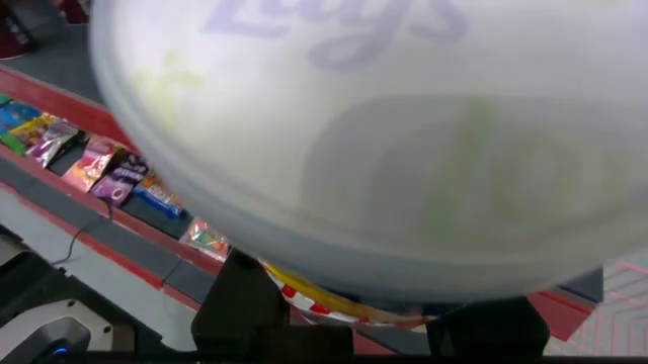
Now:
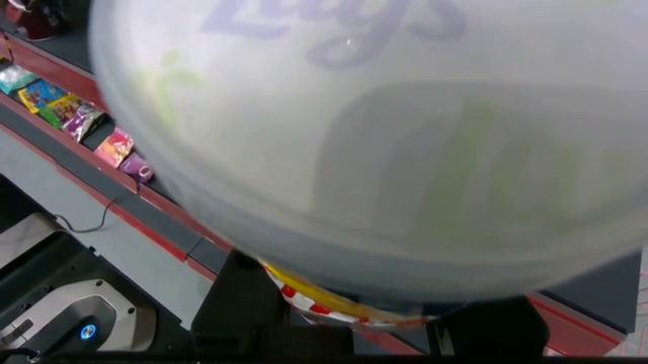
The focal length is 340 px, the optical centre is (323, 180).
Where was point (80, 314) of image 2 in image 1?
[50, 338]
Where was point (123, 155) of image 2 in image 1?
[93, 179]
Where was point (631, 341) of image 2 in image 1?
[602, 311]
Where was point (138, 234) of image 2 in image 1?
[109, 263]
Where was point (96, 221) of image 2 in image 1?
[63, 253]
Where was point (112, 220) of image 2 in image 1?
[81, 250]
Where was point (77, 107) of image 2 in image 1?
[43, 132]
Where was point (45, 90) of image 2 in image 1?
[7, 116]
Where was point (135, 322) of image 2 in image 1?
[111, 340]
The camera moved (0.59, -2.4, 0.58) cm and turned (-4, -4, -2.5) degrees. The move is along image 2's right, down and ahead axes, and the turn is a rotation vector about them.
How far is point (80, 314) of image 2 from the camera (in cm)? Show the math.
Match in image 1: (50, 338)
Lens distortion: small
With the camera's turn undone = (50, 338) rotated by (4, 4, 2.5) degrees = (88, 292)
Parallax in y = 292 - 314 = -22 px
Pixels from centre = 292 - 180 = 112 px
Depth = (focal length * move down - pixels from centre * move ahead) / parallax = (340 * (-2.4) - 112 * 0.58) / (-22) = (-816 - 64.96) / (-22) = -880.96 / (-22) = 40.0 cm
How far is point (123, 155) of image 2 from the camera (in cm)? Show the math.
Match in image 1: (93, 179)
Lens distortion: small
With the camera's turn undone = (93, 179) rotated by (4, 4, 2.5) degrees = (126, 147)
Parallax in y = 147 - 155 = -8 px, too small to triangulate
Depth by eye ≈ 93.2 cm
